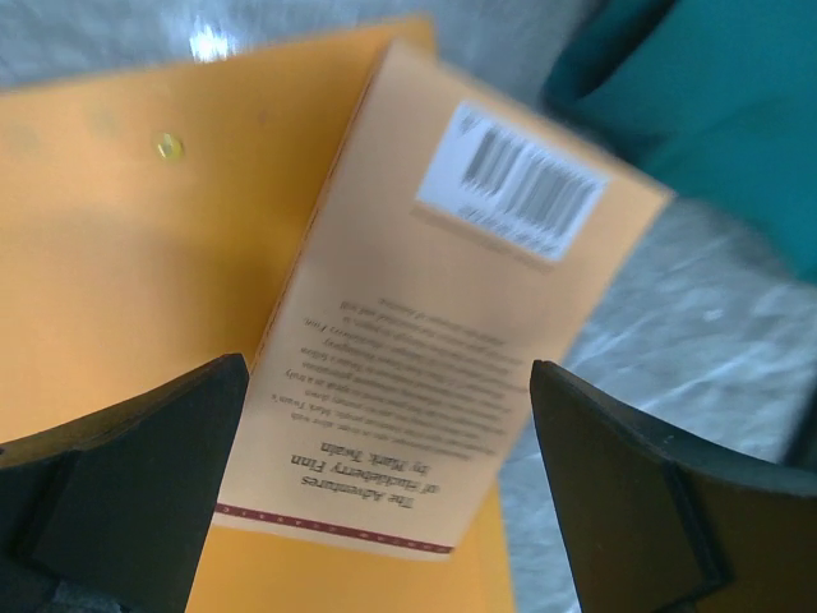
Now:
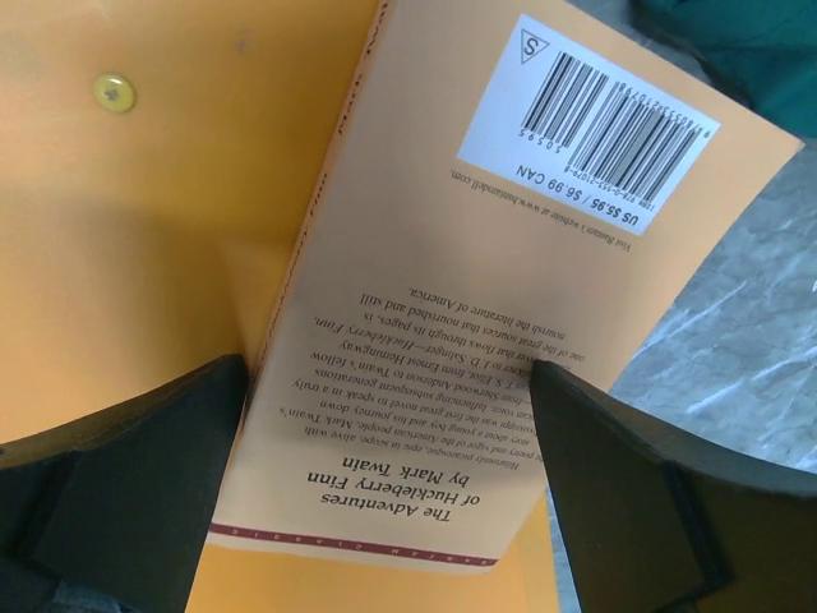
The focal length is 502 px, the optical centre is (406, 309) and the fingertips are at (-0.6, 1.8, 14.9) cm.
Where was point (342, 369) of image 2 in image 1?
[324, 363]
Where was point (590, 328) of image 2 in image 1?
[523, 338]
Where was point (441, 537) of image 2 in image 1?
[404, 523]
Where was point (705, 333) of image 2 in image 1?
[625, 353]
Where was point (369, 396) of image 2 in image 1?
[345, 388]
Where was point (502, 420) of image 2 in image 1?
[455, 416]
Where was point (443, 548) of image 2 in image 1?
[406, 534]
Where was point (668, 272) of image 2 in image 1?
[581, 293]
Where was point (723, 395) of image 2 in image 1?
[647, 408]
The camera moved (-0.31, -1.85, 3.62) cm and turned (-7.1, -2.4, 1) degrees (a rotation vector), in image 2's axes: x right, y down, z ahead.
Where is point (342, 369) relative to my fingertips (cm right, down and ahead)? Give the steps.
Same point in image 1: (324, 363)
Lens distortion: small
Corrected for the turn = (324, 363) rotated by (7.1, 2.4, -1) degrees = (346, 302)
Disparity in y = 302 − 369 = -67 px
Pixels from centre = 302 − 309 = -7 px
Depth = (focal length × move down − pixels from centre × move ahead) ÷ disparity = (502 × (-1.85) − (-7) × 3.62) ÷ (-67) = (-928.7 − (-25.34)) ÷ (-67) = -903.36 ÷ (-67) = 13.5 cm
Right of the camera = (x − centre x) × depth ÷ focal length = (342 − 406) × 13.5 ÷ 502 = -1.7 cm
Down from the camera = (y − centre y) × depth ÷ focal length = (369 − 309) × 13.5 ÷ 502 = 1.6 cm
From the fingertips = (right, down, depth) − fingertips = (-1.7, 1.6, 13.5) − (-0.6, 1.8, 14.9) = (-1.1, -0.2, -1.4) cm
Between the fingers? maybe
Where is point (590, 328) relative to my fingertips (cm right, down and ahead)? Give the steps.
Same point in image 1: (523, 338)
Lens distortion: small
Corrected for the turn = (523, 338) rotated by (7.1, 2.4, -1) degrees = (545, 273)
Disparity in y = 273 − 328 = -55 px
Pixels from centre = 273 − 309 = -36 px
Depth = (focal length × move down − pixels from centre × move ahead) ÷ disparity = (502 × (-1.85) − (-36) × 3.62) ÷ (-55) = (-928.7 − (-130.32)) ÷ (-55) = -798.38 ÷ (-55) = 14.5 cm
Right of the camera = (x − centre x) × depth ÷ focal length = (590 − 406) × 14.5 ÷ 502 = 5.3 cm
Down from the camera = (y − centre y) × depth ÷ focal length = (328 − 309) × 14.5 ÷ 502 = 0.5 cm
From the fingertips = (right, down, depth) − fingertips = (5.3, 0.5, 14.5) − (-0.6, 1.8, 14.9) = (5.9, -1.3, -0.4) cm
Between the fingers? no
